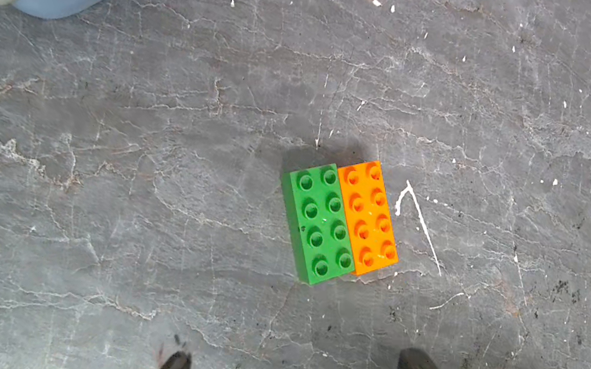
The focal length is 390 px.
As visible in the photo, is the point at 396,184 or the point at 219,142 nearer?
the point at 219,142

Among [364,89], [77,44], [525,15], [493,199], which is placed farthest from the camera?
[525,15]

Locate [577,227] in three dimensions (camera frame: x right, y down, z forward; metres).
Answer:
(0.248, 0.034, 0.343)

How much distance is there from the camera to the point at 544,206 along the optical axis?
13.01 inches

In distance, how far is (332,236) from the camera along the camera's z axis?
0.239 m

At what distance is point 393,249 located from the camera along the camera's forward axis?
0.824 feet

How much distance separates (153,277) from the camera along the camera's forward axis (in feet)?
0.730

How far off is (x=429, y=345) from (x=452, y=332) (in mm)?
22

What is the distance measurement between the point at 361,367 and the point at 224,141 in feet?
0.542

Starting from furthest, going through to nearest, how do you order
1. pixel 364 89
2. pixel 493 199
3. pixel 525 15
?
pixel 525 15
pixel 493 199
pixel 364 89

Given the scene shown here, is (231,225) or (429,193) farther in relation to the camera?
(429,193)

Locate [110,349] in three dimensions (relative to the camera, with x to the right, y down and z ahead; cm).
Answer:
(-9.8, 8.1, 21.4)

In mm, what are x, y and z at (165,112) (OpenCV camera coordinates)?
(-76, -41, 228)

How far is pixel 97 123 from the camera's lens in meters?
0.216

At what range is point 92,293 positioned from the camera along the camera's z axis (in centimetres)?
21.2

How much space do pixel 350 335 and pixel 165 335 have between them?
0.381ft

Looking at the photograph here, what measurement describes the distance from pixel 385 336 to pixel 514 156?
6.93 inches

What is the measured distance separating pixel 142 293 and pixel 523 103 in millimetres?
323

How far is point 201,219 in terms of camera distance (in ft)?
0.764

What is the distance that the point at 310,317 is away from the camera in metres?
0.254

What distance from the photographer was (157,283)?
22.3cm

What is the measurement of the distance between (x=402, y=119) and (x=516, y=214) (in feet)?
0.417

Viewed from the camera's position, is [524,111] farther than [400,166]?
Yes
